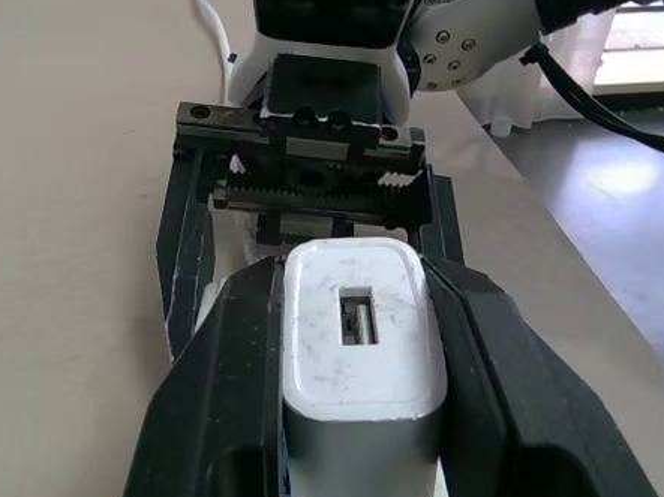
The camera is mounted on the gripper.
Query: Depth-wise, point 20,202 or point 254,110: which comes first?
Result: point 254,110
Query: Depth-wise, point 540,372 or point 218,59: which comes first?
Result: point 540,372
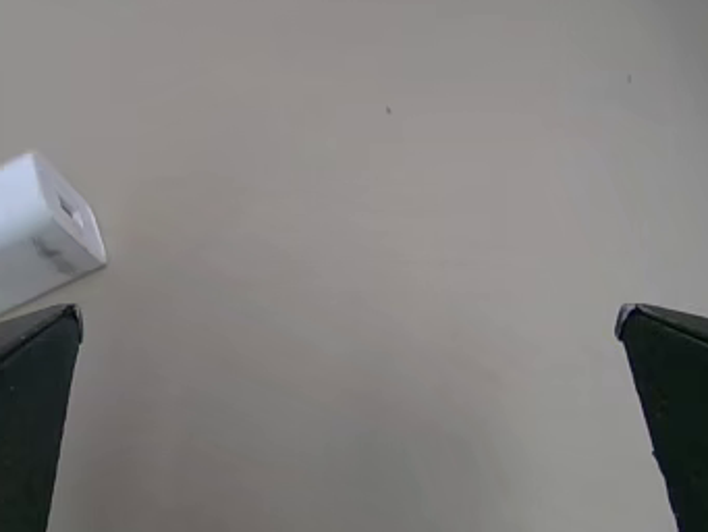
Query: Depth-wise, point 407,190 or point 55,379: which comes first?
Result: point 55,379
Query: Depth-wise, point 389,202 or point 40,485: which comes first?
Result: point 40,485
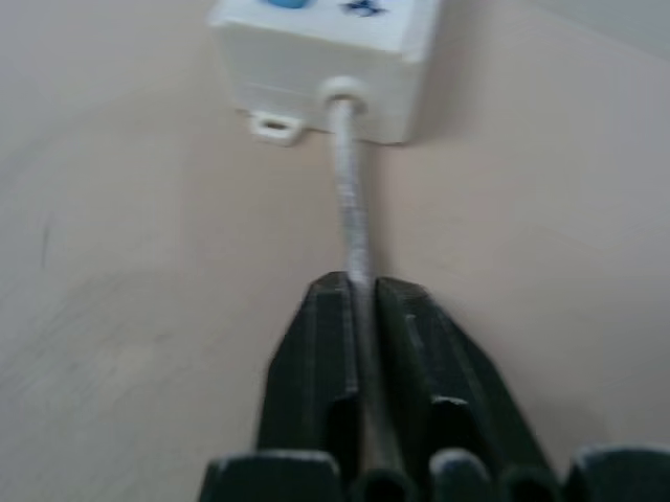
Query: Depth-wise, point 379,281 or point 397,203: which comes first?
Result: point 379,281
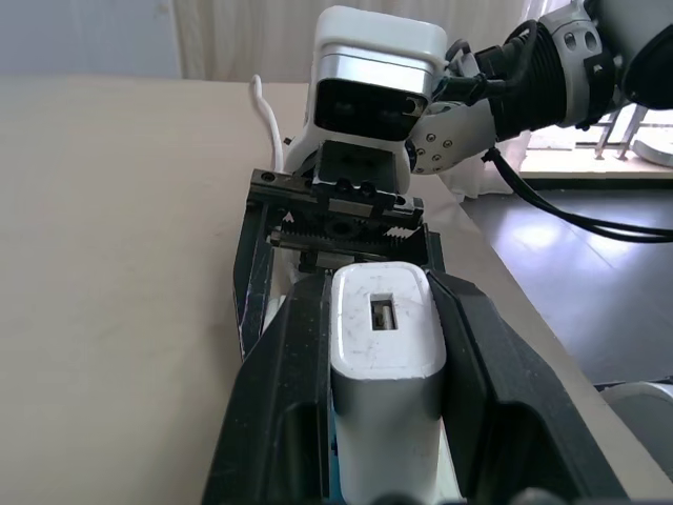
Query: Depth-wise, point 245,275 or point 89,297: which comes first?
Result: point 245,275
